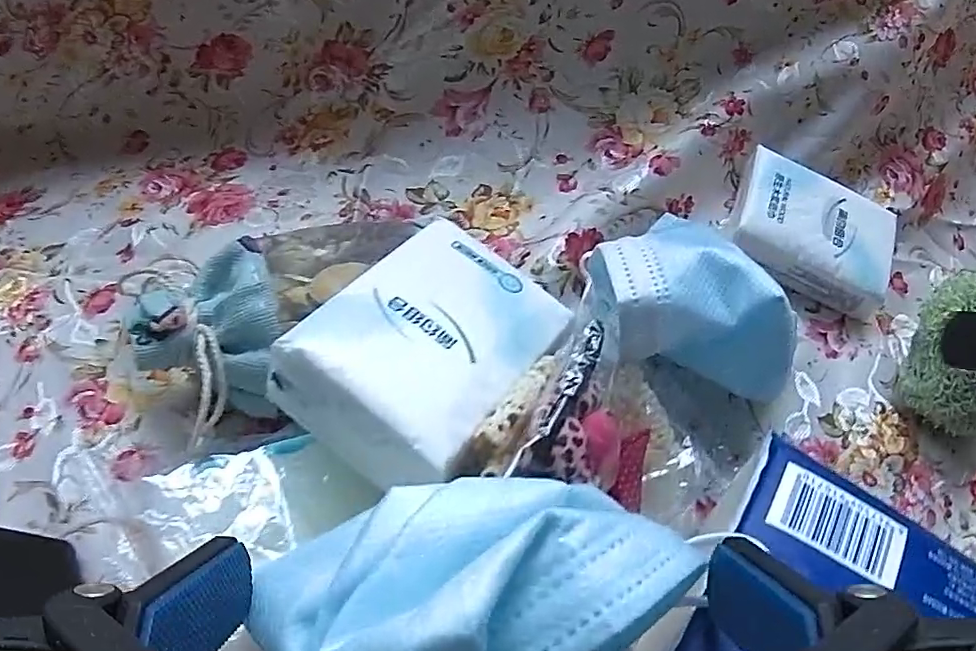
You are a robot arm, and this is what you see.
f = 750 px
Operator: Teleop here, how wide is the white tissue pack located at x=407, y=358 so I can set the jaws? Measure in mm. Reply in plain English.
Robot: The breadth of the white tissue pack located at x=407, y=358 is about 50 millimetres.
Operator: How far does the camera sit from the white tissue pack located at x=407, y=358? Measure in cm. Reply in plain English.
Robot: In camera coordinates, the white tissue pack located at x=407, y=358 has a depth of 18.3 centimetres.
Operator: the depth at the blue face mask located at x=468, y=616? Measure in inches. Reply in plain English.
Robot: The camera is separated from the blue face mask located at x=468, y=616 by 4.3 inches.
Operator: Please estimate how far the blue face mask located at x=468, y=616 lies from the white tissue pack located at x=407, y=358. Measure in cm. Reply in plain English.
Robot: The white tissue pack located at x=407, y=358 lies at a distance from the blue face mask located at x=468, y=616 of about 8.6 centimetres.
